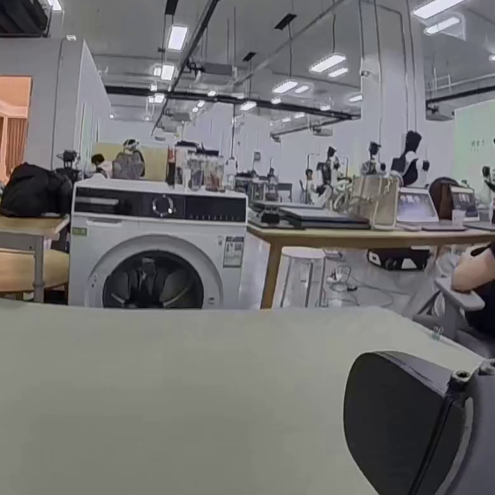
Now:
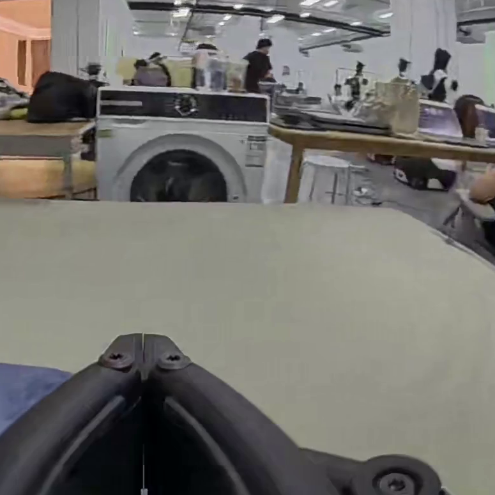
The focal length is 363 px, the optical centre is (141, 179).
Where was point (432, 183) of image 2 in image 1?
[405, 263]
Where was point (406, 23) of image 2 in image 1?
[376, 106]
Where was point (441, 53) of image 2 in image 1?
[412, 135]
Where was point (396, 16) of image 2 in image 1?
[366, 99]
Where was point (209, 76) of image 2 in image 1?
[187, 174]
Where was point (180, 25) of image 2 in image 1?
[155, 111]
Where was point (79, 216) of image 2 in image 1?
[53, 326]
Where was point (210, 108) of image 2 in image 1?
[188, 209]
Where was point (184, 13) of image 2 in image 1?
[160, 98]
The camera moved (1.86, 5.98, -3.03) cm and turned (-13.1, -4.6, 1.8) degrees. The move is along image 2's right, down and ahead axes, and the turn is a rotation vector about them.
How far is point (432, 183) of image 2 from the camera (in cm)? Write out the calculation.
In image 1: (405, 263)
Lens distortion: too large to triangulate
Depth by eye: about 305.7 cm
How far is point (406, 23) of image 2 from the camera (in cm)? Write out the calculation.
In image 1: (376, 106)
Lens distortion: too large to triangulate
Depth by eye: about 471.0 cm
